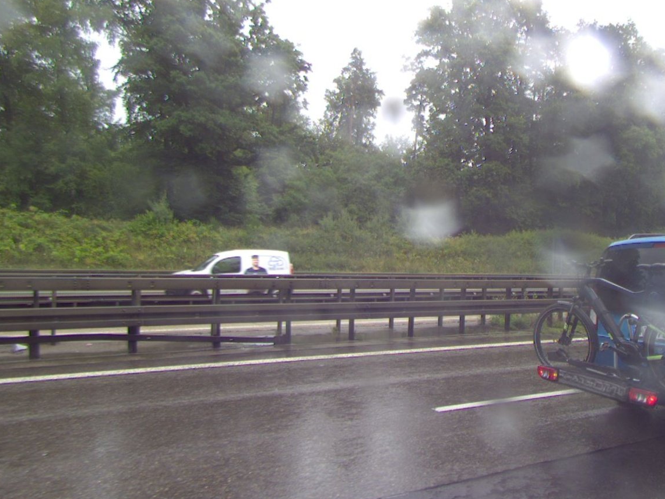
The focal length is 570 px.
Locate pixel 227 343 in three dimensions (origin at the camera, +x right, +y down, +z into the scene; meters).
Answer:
(-1.81, 1.57, 10.28)

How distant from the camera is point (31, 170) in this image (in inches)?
1652

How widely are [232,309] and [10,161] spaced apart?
36697 millimetres

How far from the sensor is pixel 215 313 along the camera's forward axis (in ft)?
32.4

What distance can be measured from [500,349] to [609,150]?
5658cm

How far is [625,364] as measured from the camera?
4.28 meters

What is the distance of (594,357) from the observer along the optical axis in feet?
15.1

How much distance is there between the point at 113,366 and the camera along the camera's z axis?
30.8 ft

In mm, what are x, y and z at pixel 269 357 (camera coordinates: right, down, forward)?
(-950, 1602, 8988)

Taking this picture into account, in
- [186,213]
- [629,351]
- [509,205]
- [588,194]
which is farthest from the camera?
[588,194]

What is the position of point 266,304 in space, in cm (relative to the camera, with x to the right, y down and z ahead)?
(-113, 93, 1028)

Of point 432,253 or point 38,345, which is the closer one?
point 38,345

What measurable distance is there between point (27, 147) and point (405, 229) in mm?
26442

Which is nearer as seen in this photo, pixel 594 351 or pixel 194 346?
pixel 594 351

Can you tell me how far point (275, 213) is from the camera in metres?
56.9

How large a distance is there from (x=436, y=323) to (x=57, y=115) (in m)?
37.5

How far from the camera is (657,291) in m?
4.05

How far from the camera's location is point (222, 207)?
47.2 m

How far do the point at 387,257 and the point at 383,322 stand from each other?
27.7m

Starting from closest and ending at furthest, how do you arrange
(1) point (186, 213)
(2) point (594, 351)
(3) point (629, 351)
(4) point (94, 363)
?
(3) point (629, 351) → (2) point (594, 351) → (4) point (94, 363) → (1) point (186, 213)

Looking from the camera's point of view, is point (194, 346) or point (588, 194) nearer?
point (194, 346)

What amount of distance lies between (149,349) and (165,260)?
85.5 ft

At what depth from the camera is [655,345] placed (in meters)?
4.11
